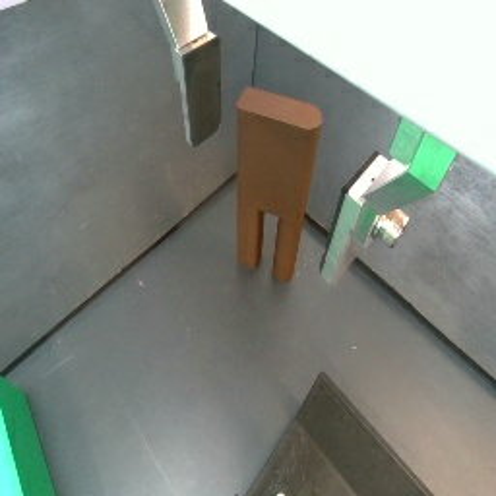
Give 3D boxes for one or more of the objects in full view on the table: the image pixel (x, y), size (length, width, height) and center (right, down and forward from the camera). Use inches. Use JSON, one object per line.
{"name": "brown two-pronged block", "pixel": [278, 134], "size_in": [2.4, 0.9, 5.9], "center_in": [0.9, -1.1, 11.1]}

